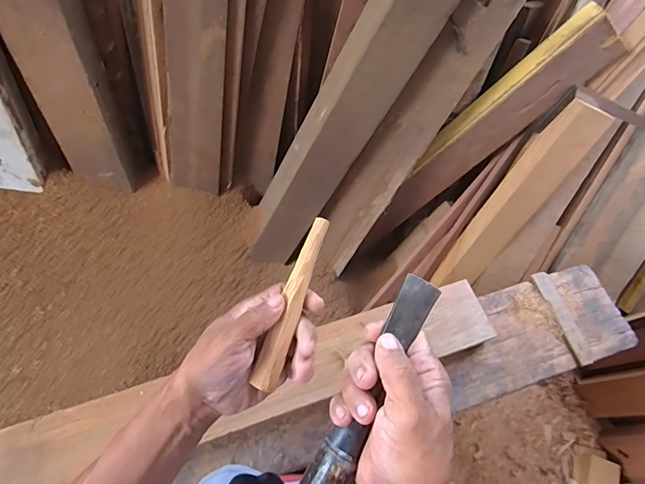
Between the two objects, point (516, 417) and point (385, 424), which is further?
point (516, 417)

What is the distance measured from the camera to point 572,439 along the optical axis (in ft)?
3.984

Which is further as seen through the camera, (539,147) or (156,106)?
(539,147)

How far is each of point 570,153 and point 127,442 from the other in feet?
3.286

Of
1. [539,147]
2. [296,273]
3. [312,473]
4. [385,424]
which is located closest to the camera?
[385,424]

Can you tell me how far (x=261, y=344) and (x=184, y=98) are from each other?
59.6cm

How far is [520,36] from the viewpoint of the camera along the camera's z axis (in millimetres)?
895

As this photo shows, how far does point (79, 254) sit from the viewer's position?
0.963m

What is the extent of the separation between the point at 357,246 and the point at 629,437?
0.921 meters

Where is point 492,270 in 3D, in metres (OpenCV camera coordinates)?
(0.481, 0.078, 1.148)

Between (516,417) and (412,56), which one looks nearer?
(412,56)

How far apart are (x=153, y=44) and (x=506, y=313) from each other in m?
0.850

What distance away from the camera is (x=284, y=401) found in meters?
0.704

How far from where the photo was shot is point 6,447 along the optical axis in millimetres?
657

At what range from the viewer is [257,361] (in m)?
0.380

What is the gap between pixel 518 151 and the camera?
0.995m

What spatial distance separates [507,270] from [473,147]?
0.401m

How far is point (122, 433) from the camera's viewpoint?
0.384 meters

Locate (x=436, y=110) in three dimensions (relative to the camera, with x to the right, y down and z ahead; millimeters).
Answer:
(237, -272, 831)

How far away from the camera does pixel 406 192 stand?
3.381 feet

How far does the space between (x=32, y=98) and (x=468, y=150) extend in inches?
36.02

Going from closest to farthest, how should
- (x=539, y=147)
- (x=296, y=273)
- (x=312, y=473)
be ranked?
(x=312, y=473), (x=296, y=273), (x=539, y=147)

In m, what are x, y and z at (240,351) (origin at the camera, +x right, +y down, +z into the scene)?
(-0.069, 0.092, 0.356)
